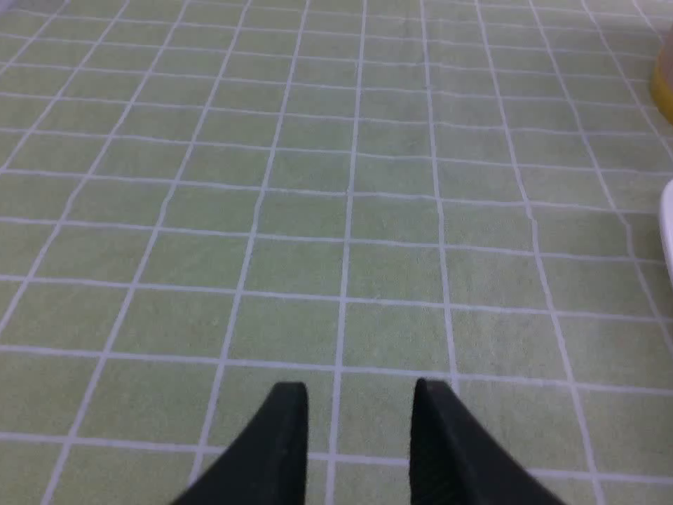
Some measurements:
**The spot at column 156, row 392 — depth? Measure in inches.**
Looks like 10 inches.

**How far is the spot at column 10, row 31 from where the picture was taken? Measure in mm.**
458 millimeters or so.

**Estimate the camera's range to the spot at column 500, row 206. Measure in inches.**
Looks like 13 inches.

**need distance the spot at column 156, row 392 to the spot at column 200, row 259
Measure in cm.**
~7 centimeters

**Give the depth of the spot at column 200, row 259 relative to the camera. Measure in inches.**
Approximately 12 inches.

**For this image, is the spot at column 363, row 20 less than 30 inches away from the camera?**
yes

